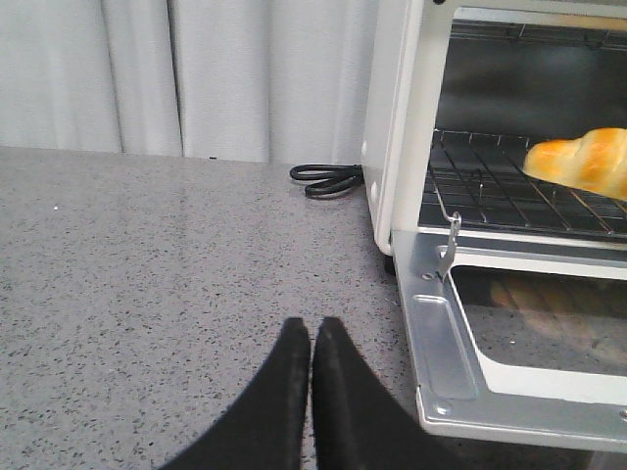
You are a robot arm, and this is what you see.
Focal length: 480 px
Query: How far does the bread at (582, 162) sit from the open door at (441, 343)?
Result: 15.4 centimeters
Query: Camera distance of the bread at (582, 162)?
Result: 29.7 centimeters
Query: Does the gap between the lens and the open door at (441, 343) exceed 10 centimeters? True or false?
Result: true
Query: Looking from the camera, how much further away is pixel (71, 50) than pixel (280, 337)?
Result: 45.0 centimeters
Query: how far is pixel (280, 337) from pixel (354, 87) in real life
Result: 50.4 centimeters
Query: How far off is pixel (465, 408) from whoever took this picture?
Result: 19.3 centimeters
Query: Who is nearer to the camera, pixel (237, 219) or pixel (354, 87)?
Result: pixel (237, 219)
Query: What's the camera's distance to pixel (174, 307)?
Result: 30.8 centimeters
